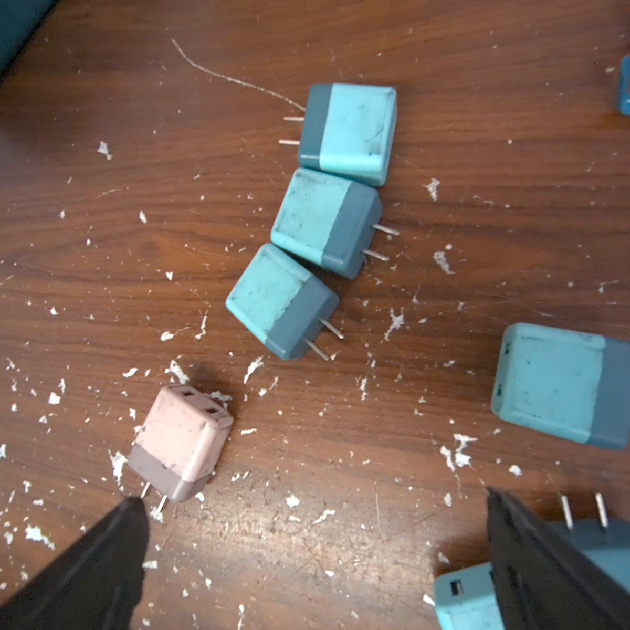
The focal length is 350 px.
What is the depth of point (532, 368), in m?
0.149
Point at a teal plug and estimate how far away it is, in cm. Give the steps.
Location: (280, 300)
Edges: (262, 343), (315, 277)
Size in the image = √((315 - 262)² + (343 - 277)²) = 85 px
Physical size ≈ 4.1 cm
Depth = focal length × physical size / size in the image = 350 × 4.1 / 85 = 16.9 cm
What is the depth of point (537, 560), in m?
0.072
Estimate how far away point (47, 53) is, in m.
0.278
